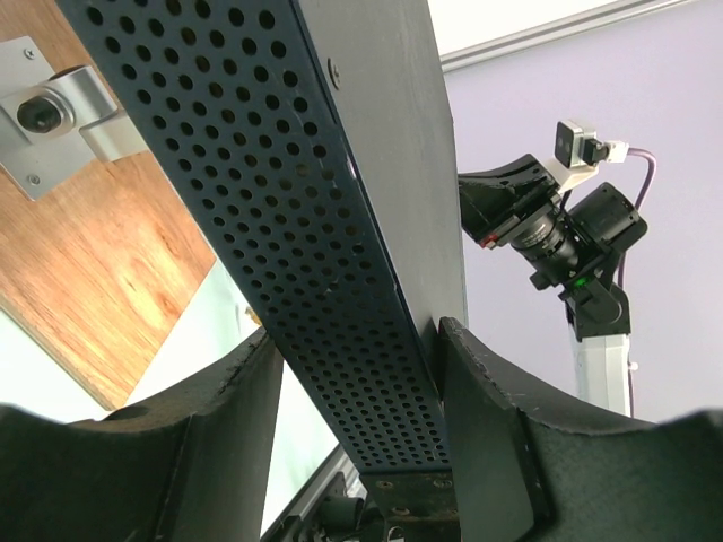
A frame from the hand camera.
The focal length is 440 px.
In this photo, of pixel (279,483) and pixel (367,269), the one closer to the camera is pixel (367,269).
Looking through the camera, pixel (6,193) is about 30.6 cm away.
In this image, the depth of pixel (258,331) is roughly 12.9 cm.
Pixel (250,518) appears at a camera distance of 10.3 cm.
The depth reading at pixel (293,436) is 66.4 cm.
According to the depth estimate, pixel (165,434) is 6.1 cm from the camera.
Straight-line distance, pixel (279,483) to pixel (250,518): 55.9 cm.
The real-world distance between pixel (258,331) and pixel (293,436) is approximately 58.7 cm.
